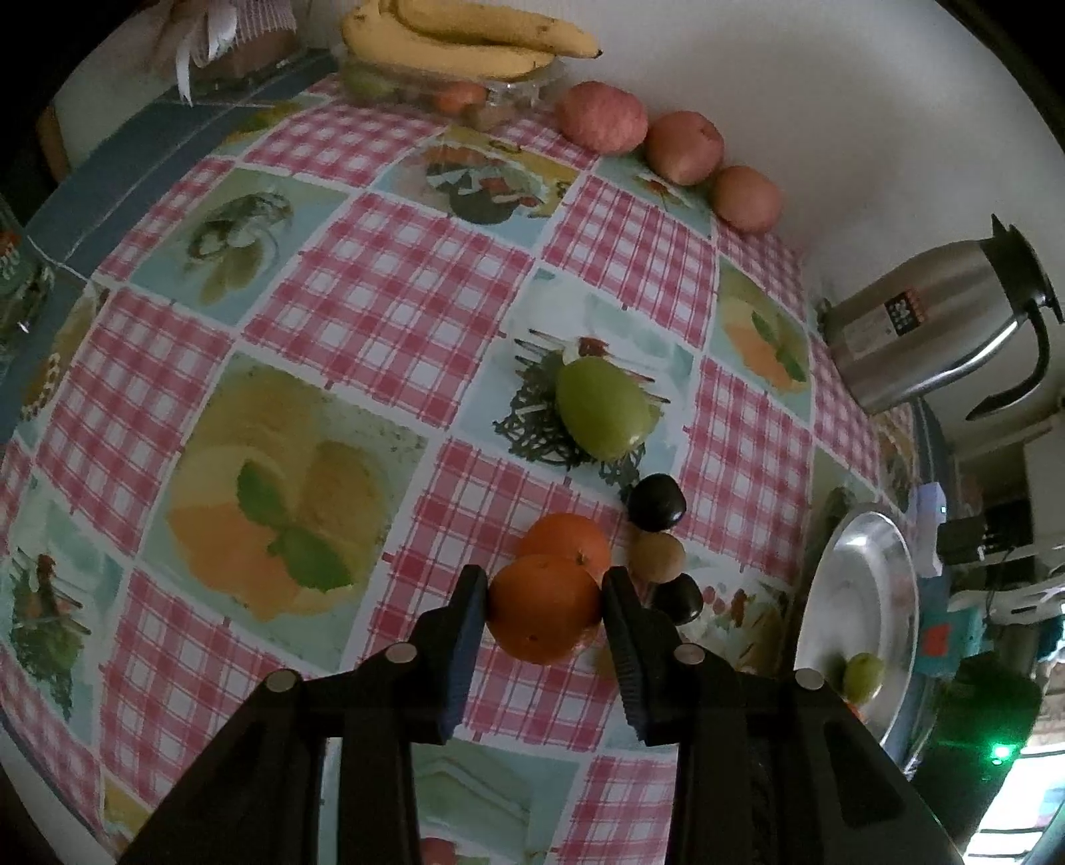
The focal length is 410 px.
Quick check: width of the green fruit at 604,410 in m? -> 0.038 m
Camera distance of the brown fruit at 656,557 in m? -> 0.179 m
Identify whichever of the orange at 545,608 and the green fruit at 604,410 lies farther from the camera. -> The green fruit
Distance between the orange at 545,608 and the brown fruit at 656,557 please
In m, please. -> 0.090 m
